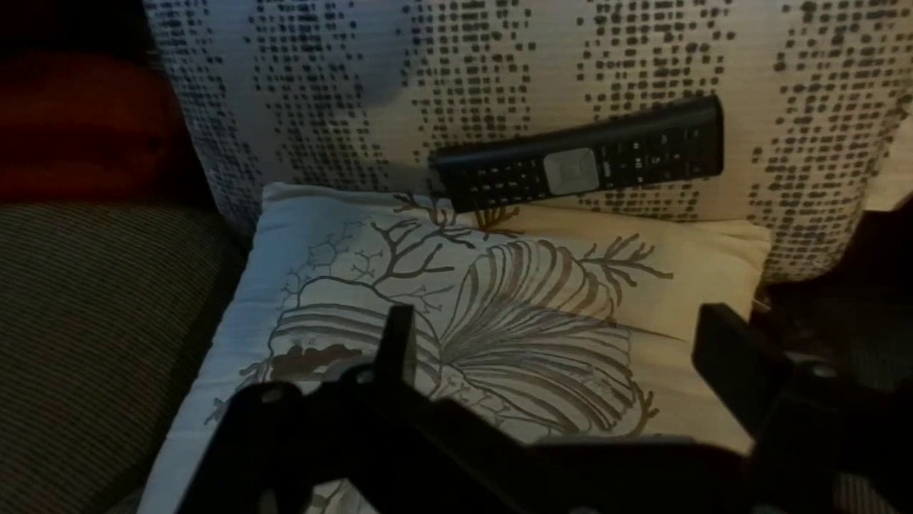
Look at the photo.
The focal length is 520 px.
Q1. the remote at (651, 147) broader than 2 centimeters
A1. yes

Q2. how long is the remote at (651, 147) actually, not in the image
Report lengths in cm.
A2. roughly 18.7 centimeters

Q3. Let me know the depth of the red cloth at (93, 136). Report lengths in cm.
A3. roughly 54.5 centimeters

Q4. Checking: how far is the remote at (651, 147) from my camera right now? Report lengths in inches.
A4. roughly 13.1 inches

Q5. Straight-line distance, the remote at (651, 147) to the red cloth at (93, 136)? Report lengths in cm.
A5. roughly 54.8 centimeters

